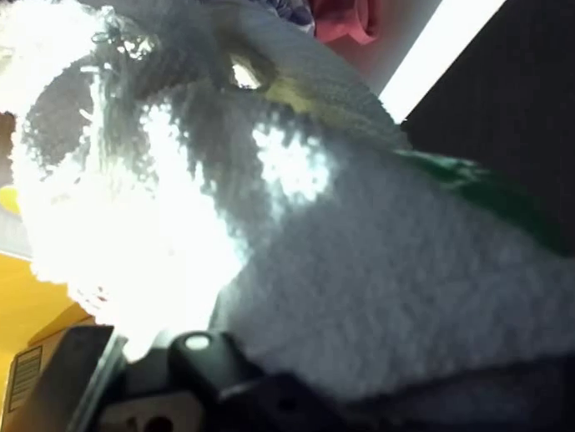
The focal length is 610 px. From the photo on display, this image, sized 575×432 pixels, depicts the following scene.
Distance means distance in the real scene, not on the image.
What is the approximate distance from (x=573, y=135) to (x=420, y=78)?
1417 mm

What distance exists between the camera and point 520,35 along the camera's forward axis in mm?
1416

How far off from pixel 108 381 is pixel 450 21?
31.7 cm

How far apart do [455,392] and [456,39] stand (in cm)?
30.3

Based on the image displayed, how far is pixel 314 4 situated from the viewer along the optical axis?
1.309 ft

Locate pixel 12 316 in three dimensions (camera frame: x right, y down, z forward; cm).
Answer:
(-29.7, 10.9, 65.7)

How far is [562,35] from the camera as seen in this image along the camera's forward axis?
1.436 metres

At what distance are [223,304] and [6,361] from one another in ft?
2.192

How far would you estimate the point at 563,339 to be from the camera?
111mm

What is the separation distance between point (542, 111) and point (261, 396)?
5.337 ft

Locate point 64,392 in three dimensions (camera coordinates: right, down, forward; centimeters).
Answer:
(-3.7, 3.0, 10.2)

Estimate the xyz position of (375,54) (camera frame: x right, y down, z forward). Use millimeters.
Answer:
(58, -107, 409)

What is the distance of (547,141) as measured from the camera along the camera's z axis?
5.328 feet

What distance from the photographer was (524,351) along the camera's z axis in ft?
0.362

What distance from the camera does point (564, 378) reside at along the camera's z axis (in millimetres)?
110

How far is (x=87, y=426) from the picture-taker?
0.095 meters

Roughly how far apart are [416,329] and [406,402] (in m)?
0.013

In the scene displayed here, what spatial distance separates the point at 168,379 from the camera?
0.370ft
